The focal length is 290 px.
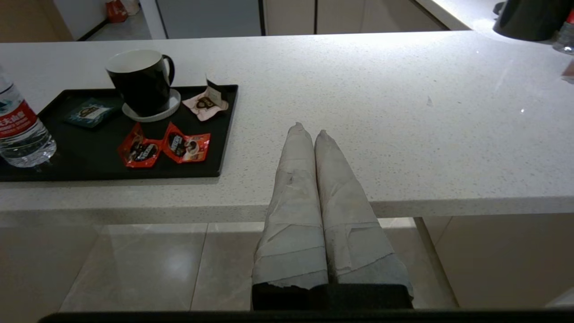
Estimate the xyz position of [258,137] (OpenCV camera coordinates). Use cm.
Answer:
(-4.6, -4.0, 45.2)

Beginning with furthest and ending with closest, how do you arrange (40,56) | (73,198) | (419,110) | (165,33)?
(165,33), (40,56), (419,110), (73,198)

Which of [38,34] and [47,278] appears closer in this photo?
[47,278]

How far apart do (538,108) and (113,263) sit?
1451 millimetres

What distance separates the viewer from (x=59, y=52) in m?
0.679

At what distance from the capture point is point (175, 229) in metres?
1.292

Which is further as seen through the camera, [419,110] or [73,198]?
[419,110]

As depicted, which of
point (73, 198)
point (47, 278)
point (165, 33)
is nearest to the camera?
point (73, 198)

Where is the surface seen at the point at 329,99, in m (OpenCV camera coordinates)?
(0.074, -0.115, 0.525)

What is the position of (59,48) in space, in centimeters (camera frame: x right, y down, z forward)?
(-56.1, -28.1, 69.9)

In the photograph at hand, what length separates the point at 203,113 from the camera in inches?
19.60

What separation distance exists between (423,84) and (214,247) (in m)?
1.025

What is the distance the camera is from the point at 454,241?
104.0cm

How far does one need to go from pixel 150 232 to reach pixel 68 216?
1.003 metres

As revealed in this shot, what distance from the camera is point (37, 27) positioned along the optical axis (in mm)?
2072

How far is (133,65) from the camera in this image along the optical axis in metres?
0.446

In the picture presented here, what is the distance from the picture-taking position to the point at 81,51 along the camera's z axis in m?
0.685

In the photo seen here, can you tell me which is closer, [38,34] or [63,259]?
[63,259]

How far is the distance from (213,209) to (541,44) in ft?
2.776

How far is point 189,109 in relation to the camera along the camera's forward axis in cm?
51.3

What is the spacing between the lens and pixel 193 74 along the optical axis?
60.3 centimetres

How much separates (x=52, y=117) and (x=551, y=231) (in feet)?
3.486

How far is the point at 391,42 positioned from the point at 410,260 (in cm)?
88.2
